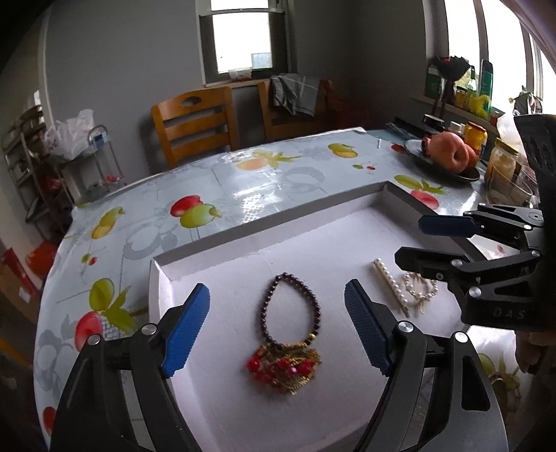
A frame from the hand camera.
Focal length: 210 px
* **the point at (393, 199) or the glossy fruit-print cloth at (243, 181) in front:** point at (393, 199)
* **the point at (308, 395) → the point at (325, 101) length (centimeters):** 124.0
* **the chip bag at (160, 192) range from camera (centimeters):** Not visible.
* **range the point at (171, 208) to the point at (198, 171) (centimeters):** 12.3
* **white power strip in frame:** 0.
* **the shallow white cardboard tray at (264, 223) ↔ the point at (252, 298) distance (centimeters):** 7.4
